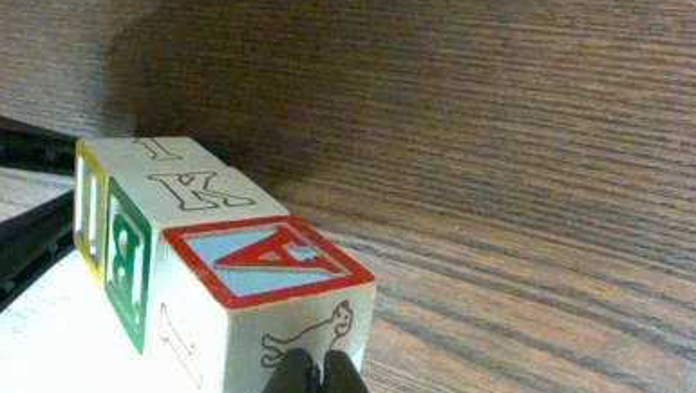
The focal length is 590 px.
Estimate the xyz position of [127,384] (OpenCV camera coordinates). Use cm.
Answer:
(-7.7, 6.5, 20.3)

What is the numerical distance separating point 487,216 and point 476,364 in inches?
1.49

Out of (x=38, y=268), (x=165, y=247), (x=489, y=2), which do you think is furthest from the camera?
(x=38, y=268)

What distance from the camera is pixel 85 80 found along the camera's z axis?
17.9 cm

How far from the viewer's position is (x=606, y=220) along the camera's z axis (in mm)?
128

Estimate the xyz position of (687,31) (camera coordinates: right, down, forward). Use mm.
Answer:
(65, -32, 114)

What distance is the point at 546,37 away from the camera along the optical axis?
124 mm

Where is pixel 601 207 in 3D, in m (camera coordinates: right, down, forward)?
(0.053, 0.002, 0.128)

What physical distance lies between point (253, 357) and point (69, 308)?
0.145m

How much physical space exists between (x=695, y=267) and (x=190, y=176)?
0.353 feet

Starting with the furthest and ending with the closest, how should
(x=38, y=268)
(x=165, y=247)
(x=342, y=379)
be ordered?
1. (x=38, y=268)
2. (x=165, y=247)
3. (x=342, y=379)

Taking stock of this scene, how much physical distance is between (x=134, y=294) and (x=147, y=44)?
0.085 metres

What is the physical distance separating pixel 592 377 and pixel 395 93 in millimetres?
78

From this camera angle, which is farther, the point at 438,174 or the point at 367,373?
the point at 367,373

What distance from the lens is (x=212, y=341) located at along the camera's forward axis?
0.091 meters

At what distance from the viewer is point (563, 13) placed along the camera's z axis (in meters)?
0.122

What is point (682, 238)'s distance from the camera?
123mm

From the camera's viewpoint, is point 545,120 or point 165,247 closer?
point 165,247

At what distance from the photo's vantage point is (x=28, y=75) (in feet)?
0.622

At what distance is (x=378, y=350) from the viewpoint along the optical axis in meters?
0.158

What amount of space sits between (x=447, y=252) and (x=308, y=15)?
6.8 centimetres

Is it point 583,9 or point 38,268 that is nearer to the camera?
point 583,9

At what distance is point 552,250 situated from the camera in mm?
134
